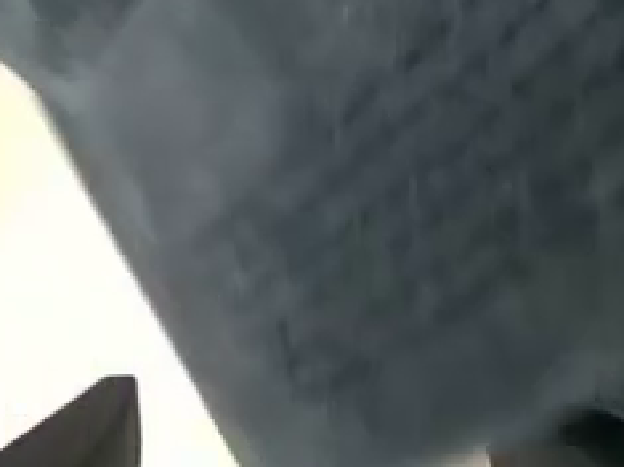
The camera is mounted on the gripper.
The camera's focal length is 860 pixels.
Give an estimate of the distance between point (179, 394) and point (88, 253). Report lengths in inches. 2.4 in
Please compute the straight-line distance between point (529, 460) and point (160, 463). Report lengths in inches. 10.0 in
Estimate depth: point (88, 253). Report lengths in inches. 12.4 in
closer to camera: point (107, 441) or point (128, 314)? point (107, 441)
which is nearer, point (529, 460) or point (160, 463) point (529, 460)
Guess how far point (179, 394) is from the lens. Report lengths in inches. 12.3 in
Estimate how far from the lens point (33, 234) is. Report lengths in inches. 12.8 in
